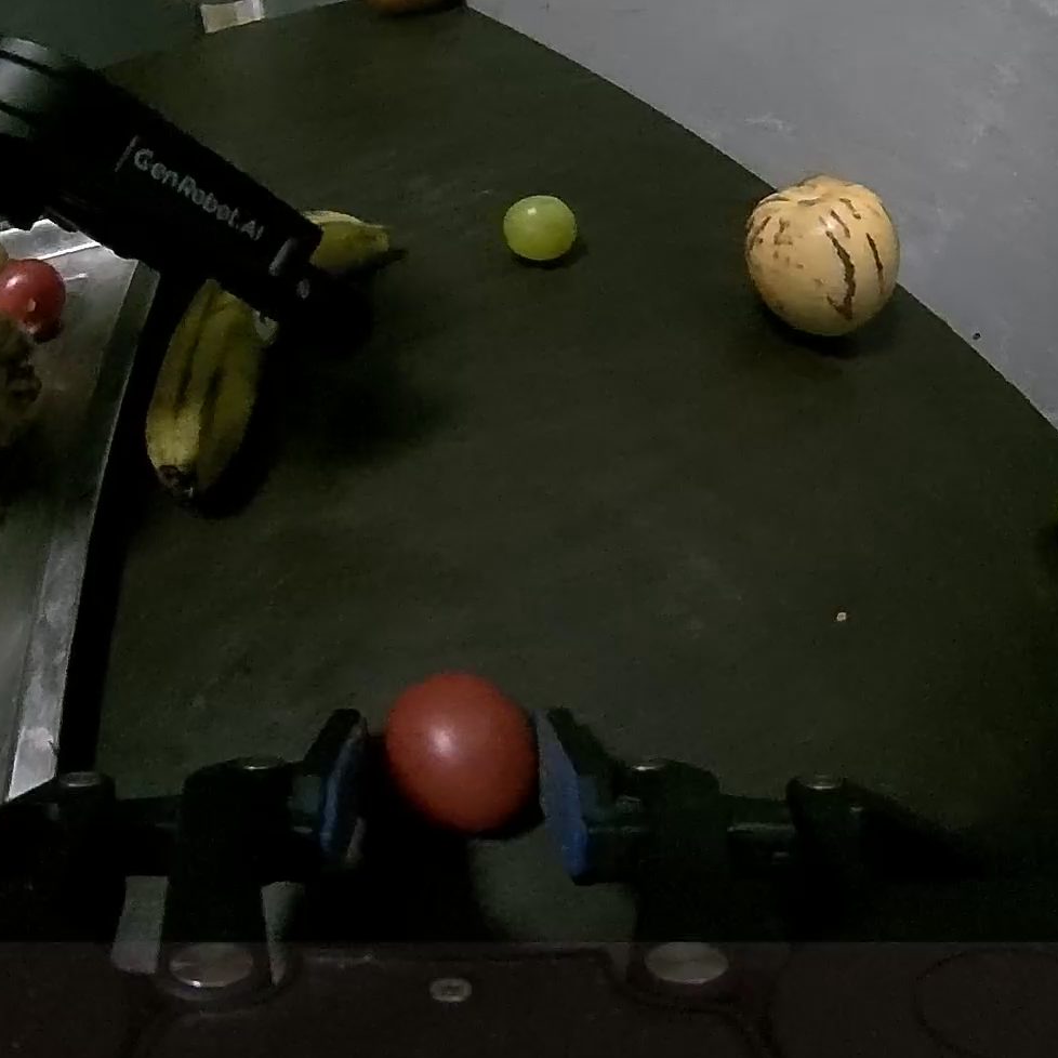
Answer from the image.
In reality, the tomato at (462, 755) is 3 cm wide.
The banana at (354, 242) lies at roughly 25 cm from the camera.
